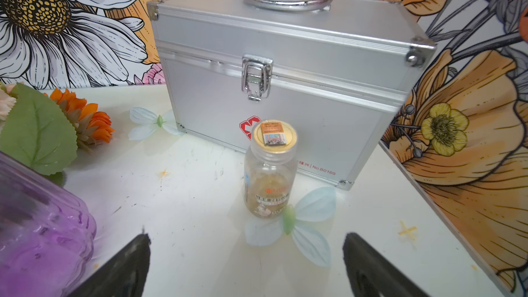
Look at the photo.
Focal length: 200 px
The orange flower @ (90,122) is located 260 millimeters from the end effector's fingertips.
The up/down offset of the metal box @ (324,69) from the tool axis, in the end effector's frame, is 56 millimeters up.
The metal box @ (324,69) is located 139 millimeters from the end effector's fingertips.
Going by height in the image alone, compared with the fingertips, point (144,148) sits higher.
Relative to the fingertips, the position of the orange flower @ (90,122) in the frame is higher.
